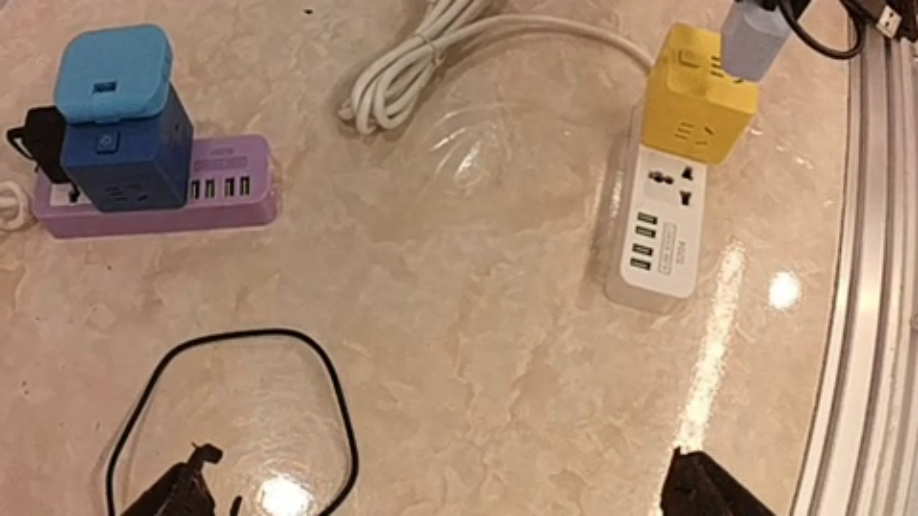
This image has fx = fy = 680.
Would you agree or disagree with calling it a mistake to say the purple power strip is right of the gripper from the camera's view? Agree.
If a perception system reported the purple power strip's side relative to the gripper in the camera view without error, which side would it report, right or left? Left.
